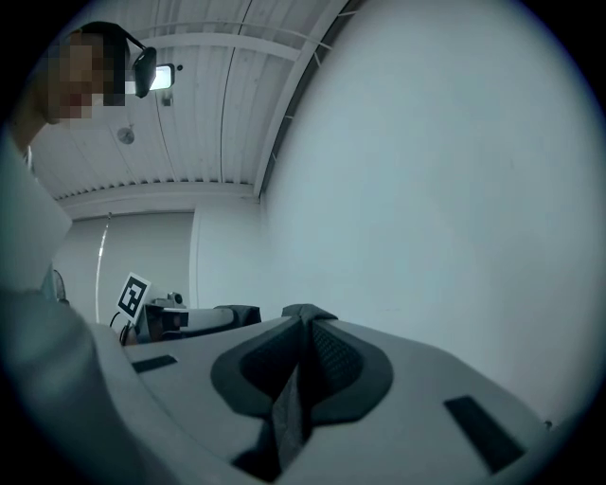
camera depth of point 192,274: 1.60 m.
measured depth of point 197,321: 0.15 m.
measured depth of point 258,175: 1.91 m.
